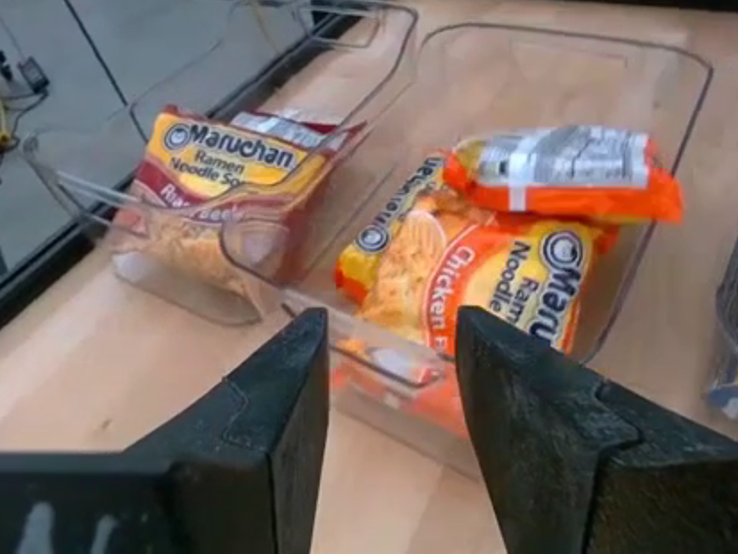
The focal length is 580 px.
Prompt: Please report the distance between the lens and the orange Maruchan packet at (579, 170). [centimetres] Reply in plain English.
Response: It's about 27.5 cm away.

Prompt: What's the biggest dimension of the orange Maruchan packet at (579, 170)? [centimetres] Reply in plain English.
Response: 10.7 cm end to end.

